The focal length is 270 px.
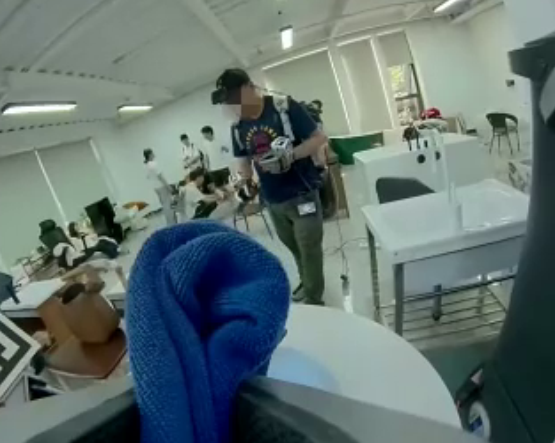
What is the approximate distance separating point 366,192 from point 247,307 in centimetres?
347.9

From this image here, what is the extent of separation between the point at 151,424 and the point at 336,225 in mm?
3161

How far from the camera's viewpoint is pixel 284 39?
13.216ft

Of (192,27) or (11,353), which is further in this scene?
(192,27)

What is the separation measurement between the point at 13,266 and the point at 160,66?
4.207m

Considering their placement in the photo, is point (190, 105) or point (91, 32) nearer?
point (91, 32)

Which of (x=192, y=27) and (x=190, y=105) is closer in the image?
(x=192, y=27)

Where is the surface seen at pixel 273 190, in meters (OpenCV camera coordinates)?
(-0.018, -0.185, 1.622)

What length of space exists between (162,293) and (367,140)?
586.8 centimetres

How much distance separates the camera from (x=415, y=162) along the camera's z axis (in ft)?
10.226

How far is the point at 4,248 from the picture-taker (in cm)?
276.6

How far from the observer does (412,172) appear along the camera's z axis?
10.323 ft

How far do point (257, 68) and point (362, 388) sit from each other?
19.226ft

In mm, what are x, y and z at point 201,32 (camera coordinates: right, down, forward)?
(-931, -2751, 3359)

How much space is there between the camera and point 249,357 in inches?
3.51

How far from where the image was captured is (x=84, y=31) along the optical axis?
188.3cm

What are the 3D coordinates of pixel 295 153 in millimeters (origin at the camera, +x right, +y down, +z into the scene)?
(103, -366, 1470)

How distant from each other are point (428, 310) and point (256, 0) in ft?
12.457

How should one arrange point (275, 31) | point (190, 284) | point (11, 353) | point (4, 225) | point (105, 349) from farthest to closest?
point (275, 31) > point (4, 225) > point (105, 349) > point (11, 353) > point (190, 284)

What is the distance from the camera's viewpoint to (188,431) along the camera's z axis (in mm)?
66

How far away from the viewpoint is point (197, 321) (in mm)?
84

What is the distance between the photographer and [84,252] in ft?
11.146

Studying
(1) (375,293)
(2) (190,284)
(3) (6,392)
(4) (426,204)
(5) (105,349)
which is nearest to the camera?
(2) (190,284)
